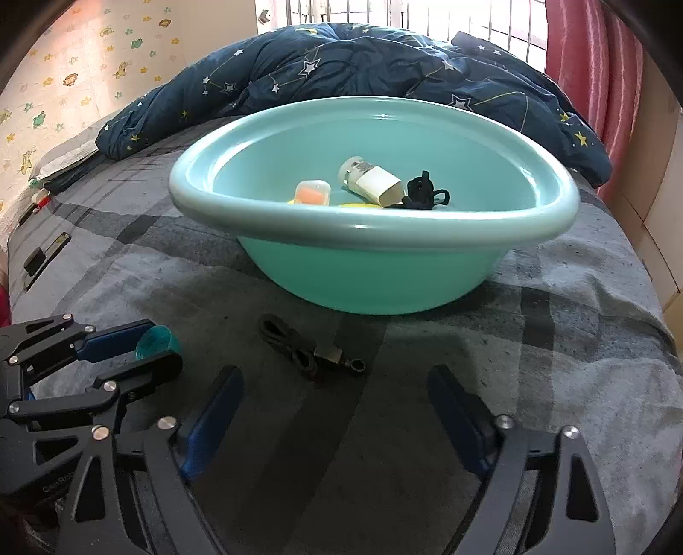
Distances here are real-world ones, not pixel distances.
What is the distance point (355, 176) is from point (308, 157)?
0.185 feet

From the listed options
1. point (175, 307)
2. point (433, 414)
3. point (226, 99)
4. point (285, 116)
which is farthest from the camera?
point (226, 99)

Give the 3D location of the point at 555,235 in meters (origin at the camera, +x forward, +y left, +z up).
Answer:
(0.068, -0.078, 0.022)

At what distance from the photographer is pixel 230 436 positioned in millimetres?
114

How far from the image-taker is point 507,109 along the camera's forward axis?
0.32m

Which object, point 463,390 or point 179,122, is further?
point 179,122

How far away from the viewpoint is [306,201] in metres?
0.20

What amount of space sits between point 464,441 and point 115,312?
0.26 m

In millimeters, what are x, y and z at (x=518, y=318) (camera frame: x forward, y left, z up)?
(146, -122, -15)

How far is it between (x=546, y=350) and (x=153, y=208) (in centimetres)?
44.9

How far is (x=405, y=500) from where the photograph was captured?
0.09 metres

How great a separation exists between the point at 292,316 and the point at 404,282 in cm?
7.7

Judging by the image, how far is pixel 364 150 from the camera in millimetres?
254

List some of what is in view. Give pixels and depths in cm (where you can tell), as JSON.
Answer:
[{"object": "red curtain", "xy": [598, 64]}, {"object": "black cord", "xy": [423, 192]}, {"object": "teal basin", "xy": [367, 282], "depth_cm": 11.6}, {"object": "dark blue star quilt", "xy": [363, 64]}, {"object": "white bottle", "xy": [372, 179], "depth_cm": 21.9}, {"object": "metal clip", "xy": [328, 354], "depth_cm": 12.9}]

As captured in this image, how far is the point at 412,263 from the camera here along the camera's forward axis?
9.9cm

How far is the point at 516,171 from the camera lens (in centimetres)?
15.2

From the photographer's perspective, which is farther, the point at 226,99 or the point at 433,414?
the point at 226,99

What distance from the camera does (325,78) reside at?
1.378 ft
